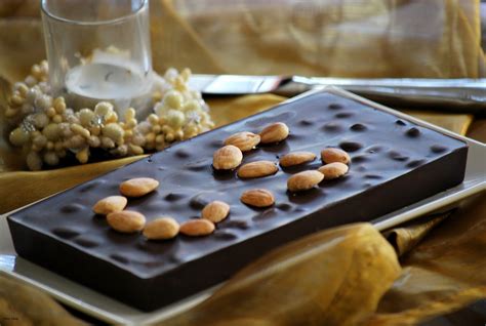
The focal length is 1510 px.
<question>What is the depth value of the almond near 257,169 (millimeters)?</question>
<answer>843 millimeters</answer>
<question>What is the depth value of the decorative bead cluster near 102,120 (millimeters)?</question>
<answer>942 millimeters</answer>
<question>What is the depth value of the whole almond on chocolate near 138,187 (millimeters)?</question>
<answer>826 millimeters</answer>
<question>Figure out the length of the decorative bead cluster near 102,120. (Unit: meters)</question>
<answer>0.123 meters</answer>
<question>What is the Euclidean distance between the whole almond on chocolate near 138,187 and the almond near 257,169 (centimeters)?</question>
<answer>6.8 centimeters</answer>
